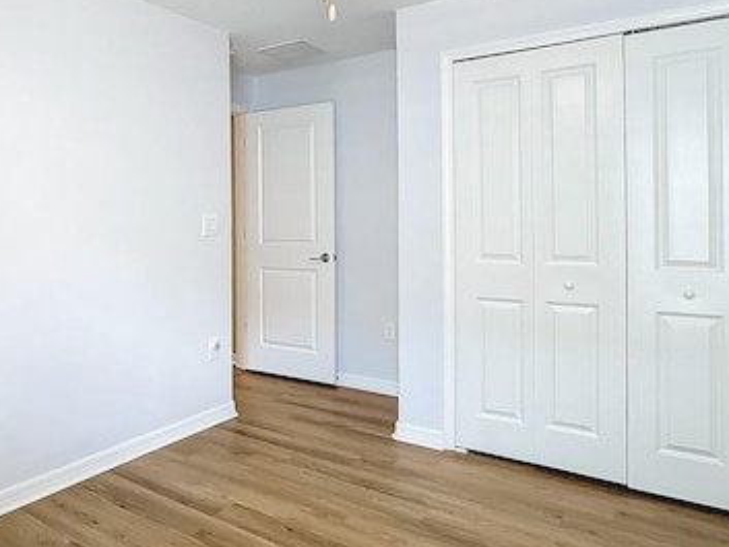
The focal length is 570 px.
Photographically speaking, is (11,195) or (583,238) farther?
(583,238)

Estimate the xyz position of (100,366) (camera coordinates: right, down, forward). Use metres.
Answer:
(-1.33, 0.47, 2.69)

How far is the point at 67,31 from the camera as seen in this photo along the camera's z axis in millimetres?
2380

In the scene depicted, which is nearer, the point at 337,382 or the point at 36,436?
the point at 36,436

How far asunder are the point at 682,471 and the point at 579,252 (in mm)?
997

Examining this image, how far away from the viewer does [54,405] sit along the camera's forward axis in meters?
2.47

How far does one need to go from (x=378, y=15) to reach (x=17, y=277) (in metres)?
2.40

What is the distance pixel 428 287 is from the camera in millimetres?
3241

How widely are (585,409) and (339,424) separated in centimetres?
133

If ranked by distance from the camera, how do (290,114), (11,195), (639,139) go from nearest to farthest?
(11,195) → (639,139) → (290,114)

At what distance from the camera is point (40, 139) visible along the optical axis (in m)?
2.31

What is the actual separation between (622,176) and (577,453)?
1307 mm

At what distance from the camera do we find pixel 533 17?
289 cm

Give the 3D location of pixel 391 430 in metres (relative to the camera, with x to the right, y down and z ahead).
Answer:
(0.11, 0.89, 3.50)

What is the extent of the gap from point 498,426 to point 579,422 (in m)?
0.37

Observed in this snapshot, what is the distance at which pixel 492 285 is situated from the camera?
3.12m

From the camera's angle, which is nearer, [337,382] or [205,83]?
[205,83]

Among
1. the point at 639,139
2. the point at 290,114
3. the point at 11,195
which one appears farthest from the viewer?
the point at 290,114

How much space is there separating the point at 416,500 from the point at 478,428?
0.67 metres

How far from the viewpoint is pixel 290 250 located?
4365 millimetres

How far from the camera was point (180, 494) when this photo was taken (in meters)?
2.55

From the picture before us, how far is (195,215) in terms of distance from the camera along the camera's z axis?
127 inches

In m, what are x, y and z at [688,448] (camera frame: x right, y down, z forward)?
(1.32, 0.72, 2.84)
